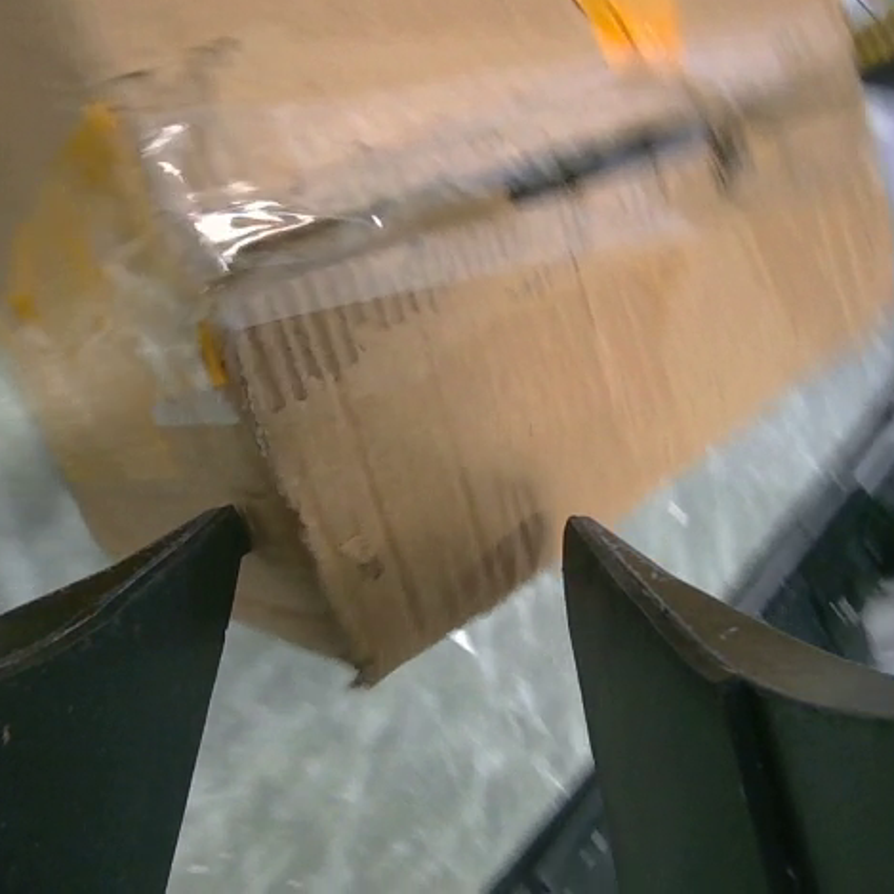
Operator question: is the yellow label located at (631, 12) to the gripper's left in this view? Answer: nope
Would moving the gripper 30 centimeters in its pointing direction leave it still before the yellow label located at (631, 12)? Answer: nope
